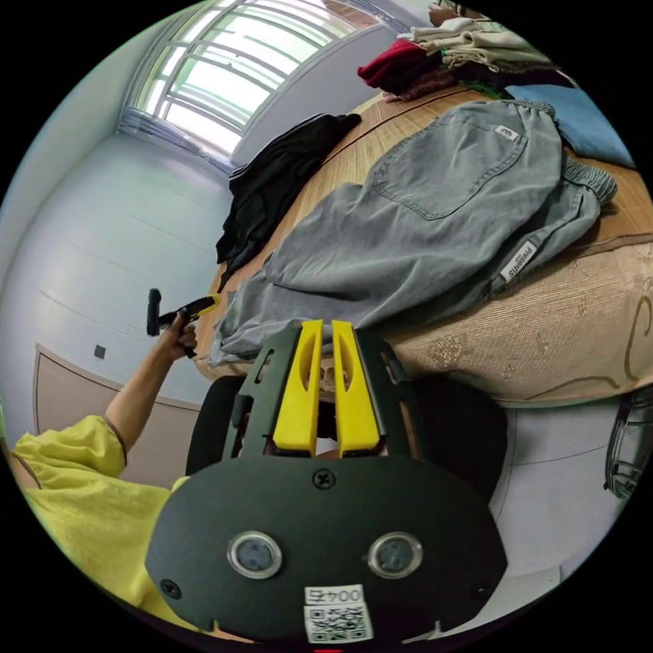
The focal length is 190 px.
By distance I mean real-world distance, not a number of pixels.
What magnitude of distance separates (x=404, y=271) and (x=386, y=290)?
32 mm

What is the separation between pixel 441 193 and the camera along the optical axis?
7.83 inches

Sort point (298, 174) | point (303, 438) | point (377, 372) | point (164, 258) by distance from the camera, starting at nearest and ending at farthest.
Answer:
point (303, 438) → point (377, 372) → point (298, 174) → point (164, 258)

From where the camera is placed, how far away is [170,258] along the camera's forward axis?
1.349 m

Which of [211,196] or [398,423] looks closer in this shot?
[398,423]

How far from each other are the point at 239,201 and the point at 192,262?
115.1cm

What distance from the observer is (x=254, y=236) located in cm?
65.6

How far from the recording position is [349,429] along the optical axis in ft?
0.205

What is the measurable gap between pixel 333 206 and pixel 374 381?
35.2 cm

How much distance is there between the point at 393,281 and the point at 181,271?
1892 millimetres

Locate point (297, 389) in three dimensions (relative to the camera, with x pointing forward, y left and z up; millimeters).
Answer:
(75, 12, -26)

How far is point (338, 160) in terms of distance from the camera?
1.536 ft

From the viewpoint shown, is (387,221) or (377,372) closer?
(377,372)

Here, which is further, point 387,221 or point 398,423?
point 387,221

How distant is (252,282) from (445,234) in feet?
1.530

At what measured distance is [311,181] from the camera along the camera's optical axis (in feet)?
1.850

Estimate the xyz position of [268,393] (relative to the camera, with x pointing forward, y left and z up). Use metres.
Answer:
(0.073, 0.023, -0.027)

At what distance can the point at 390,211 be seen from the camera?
250mm

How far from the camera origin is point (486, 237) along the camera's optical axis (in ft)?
0.453

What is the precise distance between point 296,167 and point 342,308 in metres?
0.660

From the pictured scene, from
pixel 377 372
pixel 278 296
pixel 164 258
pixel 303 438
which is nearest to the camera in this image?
pixel 303 438

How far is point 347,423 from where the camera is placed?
2.54 inches

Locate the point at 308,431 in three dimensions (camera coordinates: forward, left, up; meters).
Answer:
(0.061, 0.006, -0.036)
